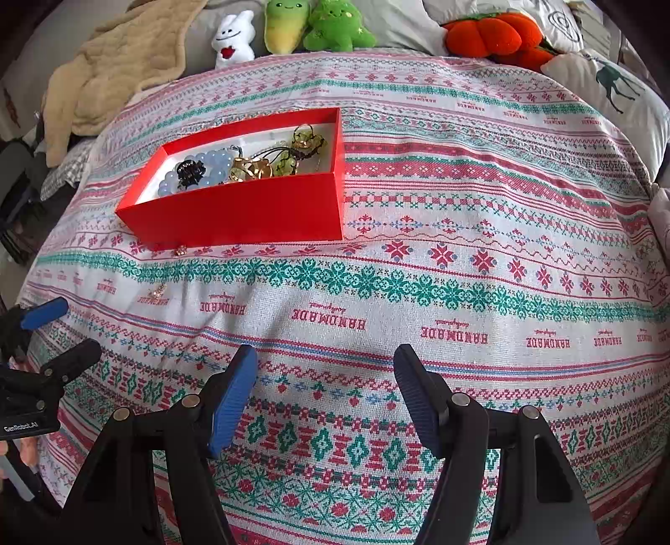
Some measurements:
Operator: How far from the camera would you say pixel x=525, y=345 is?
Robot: 11.7 centimetres.
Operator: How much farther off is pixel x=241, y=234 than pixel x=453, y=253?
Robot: 3.0 centimetres.
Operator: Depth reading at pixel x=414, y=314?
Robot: 13.6 centimetres.
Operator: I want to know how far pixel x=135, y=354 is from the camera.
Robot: 14.5 centimetres.
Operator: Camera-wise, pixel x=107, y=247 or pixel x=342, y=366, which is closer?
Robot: Pixel x=342, y=366.
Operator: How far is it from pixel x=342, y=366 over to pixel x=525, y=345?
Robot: 11.1 centimetres.
